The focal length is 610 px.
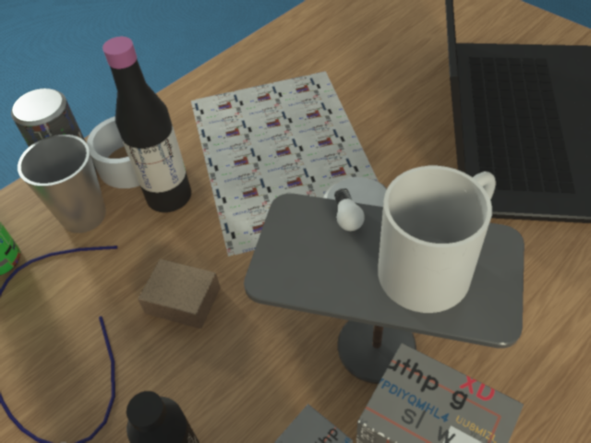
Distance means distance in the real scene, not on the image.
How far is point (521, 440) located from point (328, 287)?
252 millimetres

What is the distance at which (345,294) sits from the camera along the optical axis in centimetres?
49.4

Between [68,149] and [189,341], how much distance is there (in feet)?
0.921

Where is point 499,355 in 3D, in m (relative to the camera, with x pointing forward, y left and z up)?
(0.626, -0.211, -0.139)

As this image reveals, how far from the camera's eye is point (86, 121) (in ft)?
6.901

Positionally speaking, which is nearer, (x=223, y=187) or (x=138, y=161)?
(x=138, y=161)

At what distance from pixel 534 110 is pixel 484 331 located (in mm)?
471

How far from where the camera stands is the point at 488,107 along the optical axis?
0.841m

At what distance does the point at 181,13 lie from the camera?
2.482 metres

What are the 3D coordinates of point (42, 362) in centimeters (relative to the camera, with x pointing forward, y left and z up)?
(65.2, 27.3, -15.2)

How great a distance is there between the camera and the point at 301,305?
1.607 feet

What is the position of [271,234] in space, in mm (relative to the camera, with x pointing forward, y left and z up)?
(536, 22, -12)

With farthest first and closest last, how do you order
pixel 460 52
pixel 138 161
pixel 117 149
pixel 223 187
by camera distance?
pixel 460 52
pixel 117 149
pixel 223 187
pixel 138 161

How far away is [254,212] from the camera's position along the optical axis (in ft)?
2.506

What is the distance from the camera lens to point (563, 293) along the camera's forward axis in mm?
666

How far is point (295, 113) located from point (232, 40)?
62.65 inches

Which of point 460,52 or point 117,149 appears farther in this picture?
point 460,52

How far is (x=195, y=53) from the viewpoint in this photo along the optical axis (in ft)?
7.565

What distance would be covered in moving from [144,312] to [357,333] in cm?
23.9

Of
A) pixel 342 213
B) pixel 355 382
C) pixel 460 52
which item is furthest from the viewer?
pixel 460 52

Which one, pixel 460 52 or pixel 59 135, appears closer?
pixel 59 135

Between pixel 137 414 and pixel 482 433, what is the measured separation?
26.7cm

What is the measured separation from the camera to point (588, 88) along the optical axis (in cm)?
85.3
